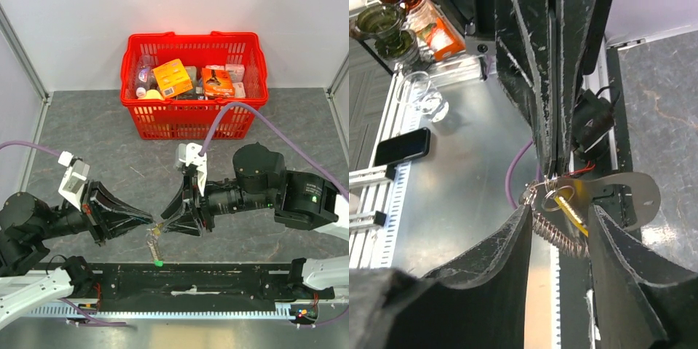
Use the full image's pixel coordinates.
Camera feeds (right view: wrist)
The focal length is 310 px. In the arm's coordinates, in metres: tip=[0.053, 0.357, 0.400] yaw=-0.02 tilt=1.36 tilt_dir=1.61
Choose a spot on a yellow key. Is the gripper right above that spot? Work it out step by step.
Yellow key: at (571, 214)
Spot straight below the gripper: (559, 212)
Error right in the picture ≈ 0.005 m
Error up in the picture ≈ 0.000 m
Picture right, in the arm's axes = (cos(yaw), sin(yaw)) = (cos(-0.02), sin(-0.02)) = (1.000, -0.020)
Picture up, in the arm's axes = (-sin(yaw), cos(yaw)) = (0.020, 1.000)
Move = error right × picture right + error up × picture up = 0.005 × (1.000, -0.020) + 0.000 × (0.020, 1.000) = (0.005, 0.000) m
New position = tip + move = (0.053, 0.357) + (0.005, 0.000) = (0.058, 0.357) m
Length of the move = √(0.005² + 0.000²) = 0.005 m
Lined up (within 0.02 m)? 0.005 < 0.02, so yes
